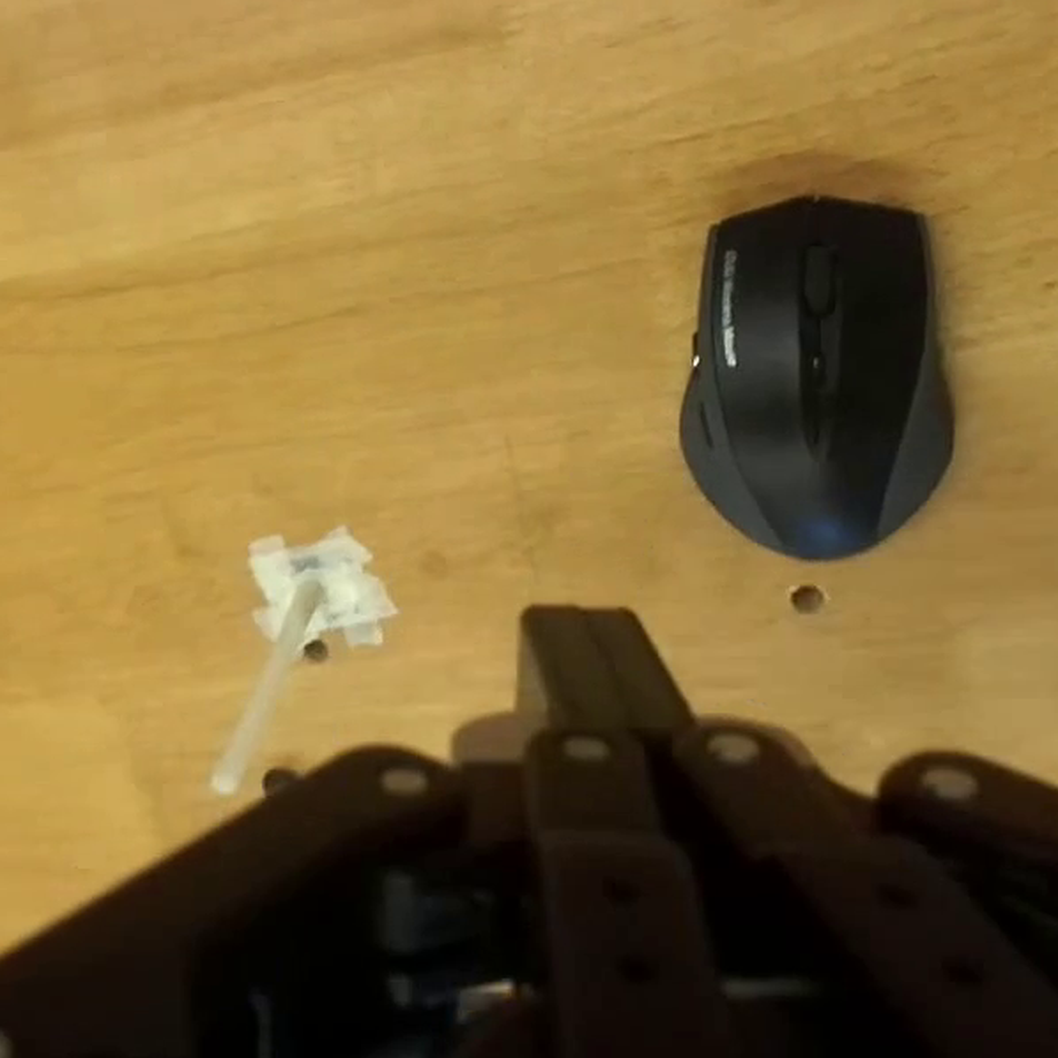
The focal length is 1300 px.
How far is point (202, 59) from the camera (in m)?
0.371
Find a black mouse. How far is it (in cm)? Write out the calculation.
Location: (816, 421)
Opposite edges: (817, 197), (817, 558)
Size in pixels = 558 − 197 = 361 px
Actual size ≈ 9.8 cm
Depth = focal length × actual size / size in pixels = 1300 × 9.8 / 361 = 35.3 cm
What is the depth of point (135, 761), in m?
0.489
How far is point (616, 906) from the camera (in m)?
0.096
